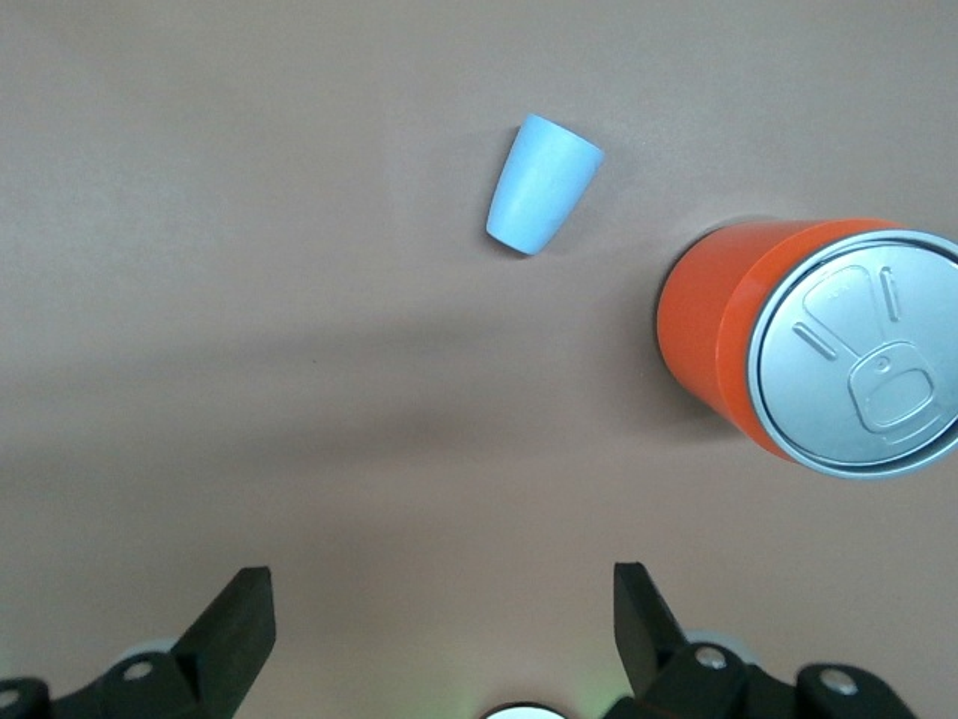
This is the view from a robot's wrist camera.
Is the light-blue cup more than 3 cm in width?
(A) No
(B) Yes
B
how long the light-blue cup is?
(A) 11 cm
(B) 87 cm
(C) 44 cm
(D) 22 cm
A
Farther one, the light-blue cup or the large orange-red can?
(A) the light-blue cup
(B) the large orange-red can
A
